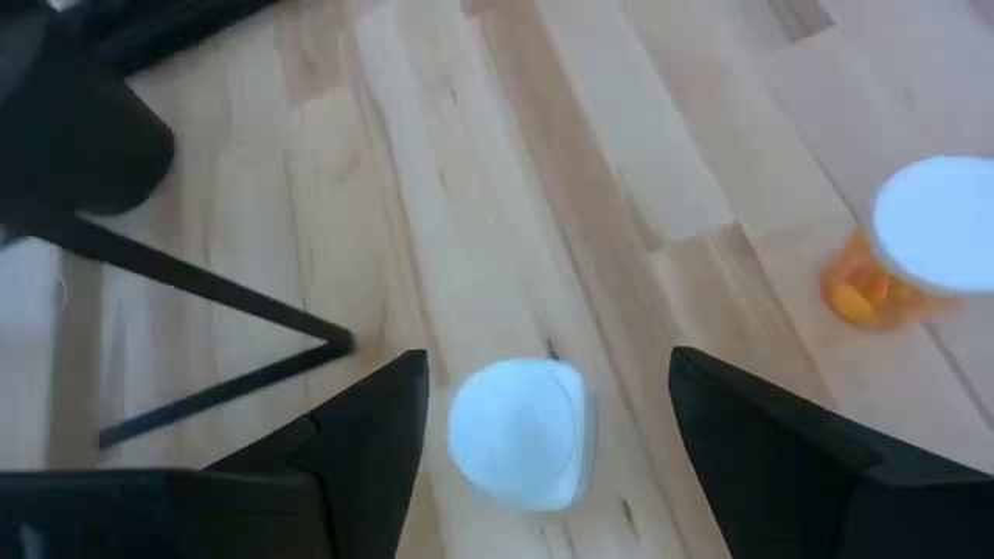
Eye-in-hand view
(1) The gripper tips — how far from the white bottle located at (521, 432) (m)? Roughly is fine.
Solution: About 0.04 meters from the white bottle located at (521, 432).
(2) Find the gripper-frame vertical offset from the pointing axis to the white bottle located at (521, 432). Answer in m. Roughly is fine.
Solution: The up/down offset of the white bottle located at (521, 432) from the tool axis, in the end effector's frame, is 0.03 meters down.
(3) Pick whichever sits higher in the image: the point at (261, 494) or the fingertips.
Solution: The fingertips are higher in the image.
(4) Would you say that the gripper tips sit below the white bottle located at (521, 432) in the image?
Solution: No.
